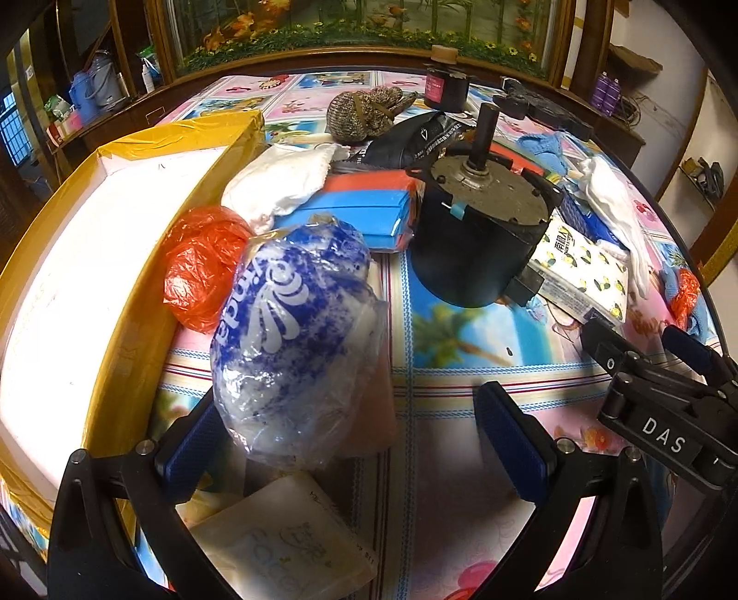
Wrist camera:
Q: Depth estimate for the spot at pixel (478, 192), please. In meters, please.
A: 0.099 meters.
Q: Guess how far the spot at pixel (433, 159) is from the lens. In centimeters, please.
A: 11.2 centimeters.
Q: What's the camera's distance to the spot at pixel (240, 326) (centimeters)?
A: 7.3 centimeters.
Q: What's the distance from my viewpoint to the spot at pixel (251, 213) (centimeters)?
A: 13.6 centimeters.
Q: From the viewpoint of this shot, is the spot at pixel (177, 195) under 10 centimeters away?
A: No.
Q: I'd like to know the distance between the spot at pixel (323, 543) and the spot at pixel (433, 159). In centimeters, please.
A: 15.4 centimeters.
